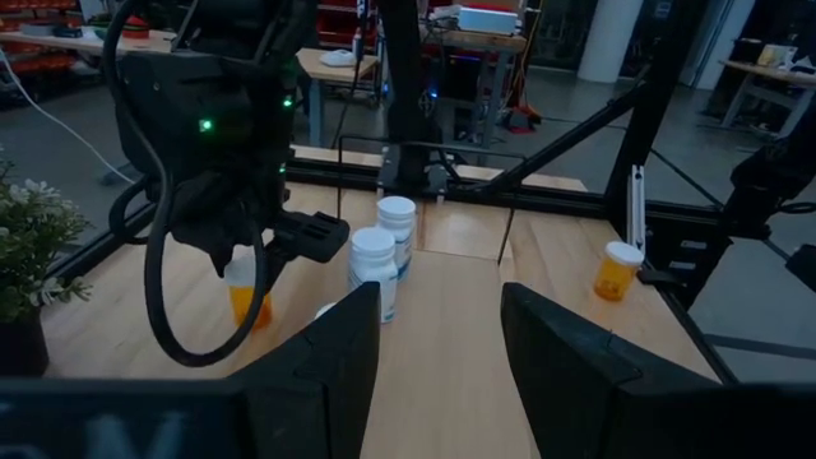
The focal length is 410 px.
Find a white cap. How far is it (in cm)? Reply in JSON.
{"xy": [621, 253], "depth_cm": 51.5}
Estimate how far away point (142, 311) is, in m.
0.441
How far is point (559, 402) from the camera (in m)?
0.076
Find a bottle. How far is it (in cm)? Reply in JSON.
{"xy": [372, 267], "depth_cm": 35.9}
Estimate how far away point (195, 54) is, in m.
0.260
